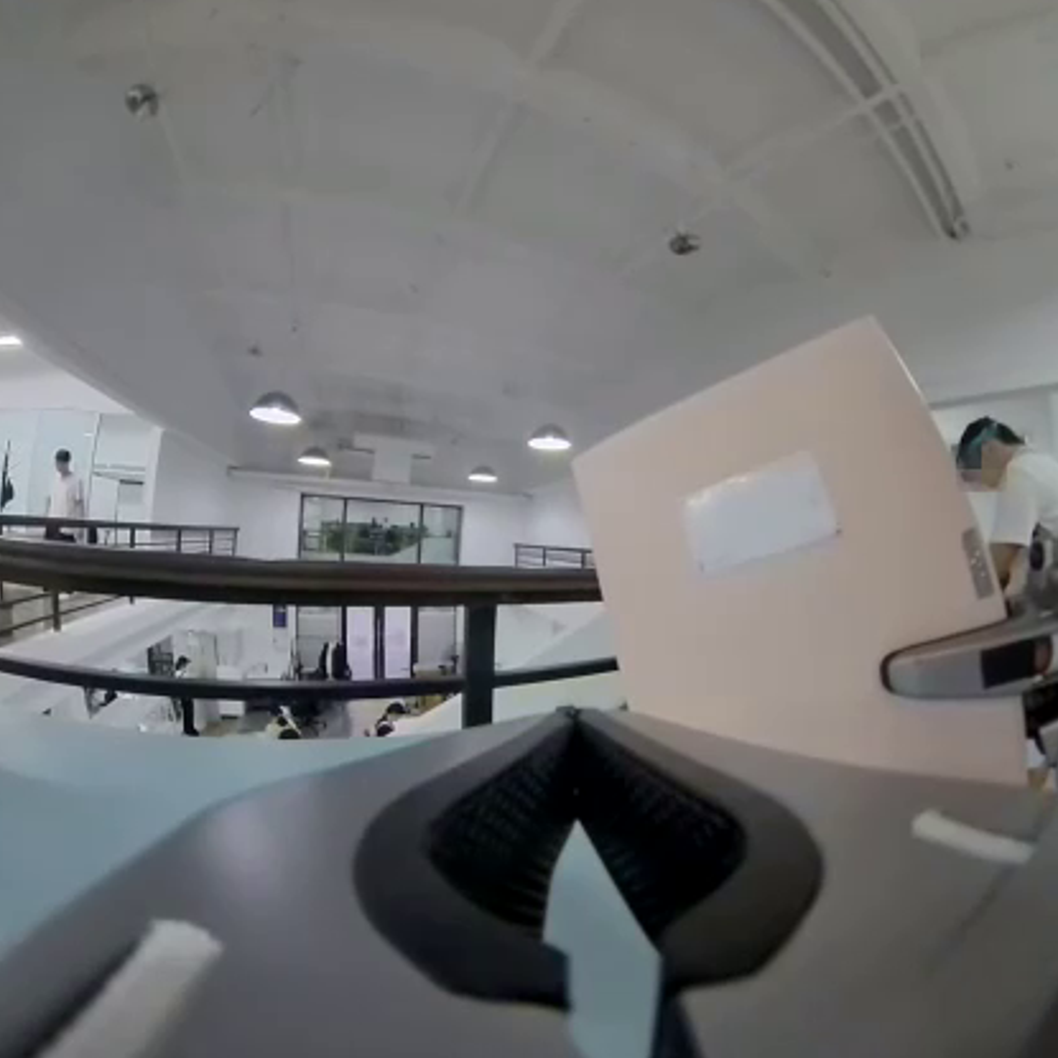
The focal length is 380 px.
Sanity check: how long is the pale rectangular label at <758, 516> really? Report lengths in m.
0.092 m

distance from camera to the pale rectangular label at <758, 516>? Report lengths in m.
0.226 m

